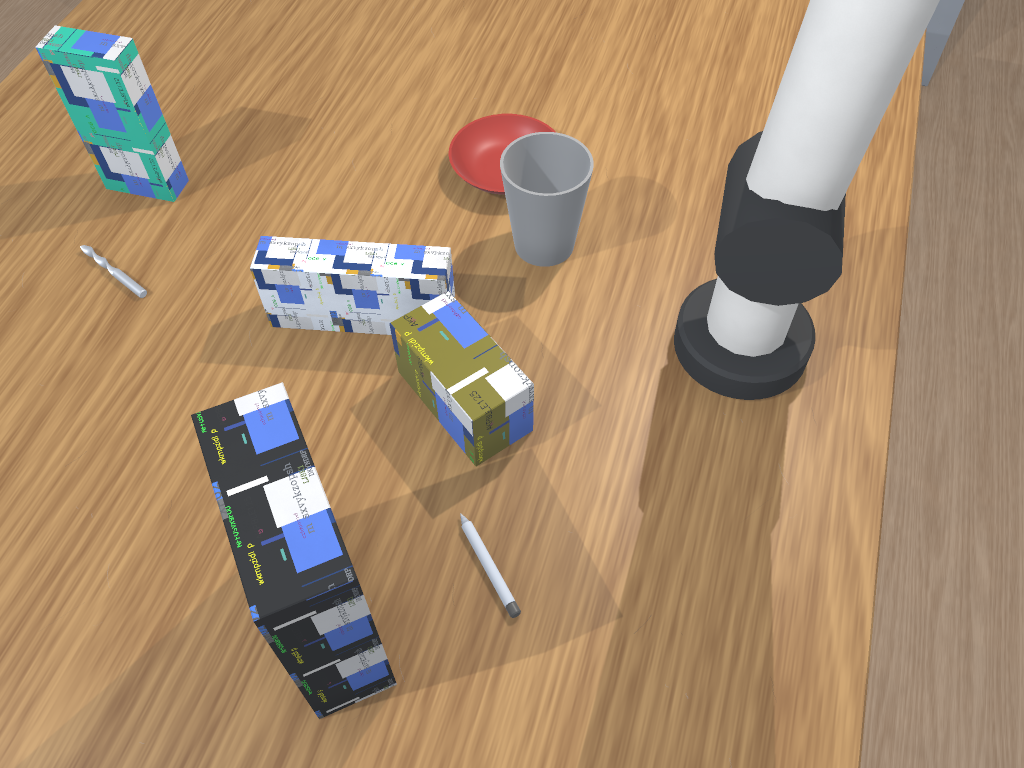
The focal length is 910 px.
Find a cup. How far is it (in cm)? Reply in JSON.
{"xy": [545, 213], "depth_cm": 85.1}
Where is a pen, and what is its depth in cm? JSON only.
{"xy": [490, 568], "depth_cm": 73.0}
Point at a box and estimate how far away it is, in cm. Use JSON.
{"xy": [346, 282], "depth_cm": 81.8}
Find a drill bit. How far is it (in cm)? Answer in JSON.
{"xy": [115, 272], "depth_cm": 91.4}
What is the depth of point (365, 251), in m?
0.82
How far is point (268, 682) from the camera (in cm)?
68.9
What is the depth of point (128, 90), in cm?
86.6
